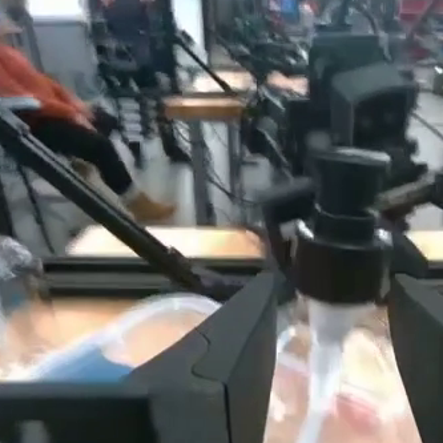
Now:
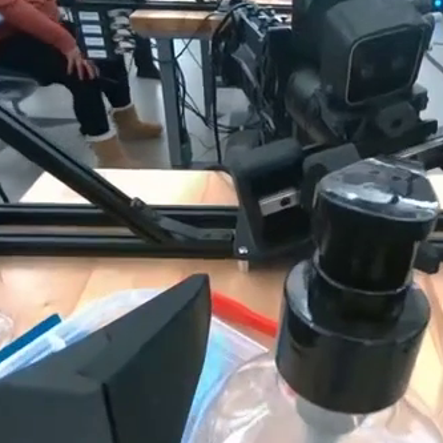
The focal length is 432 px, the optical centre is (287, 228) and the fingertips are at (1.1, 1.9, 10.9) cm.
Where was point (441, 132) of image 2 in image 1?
[431, 172]
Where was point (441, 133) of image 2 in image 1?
[431, 173]
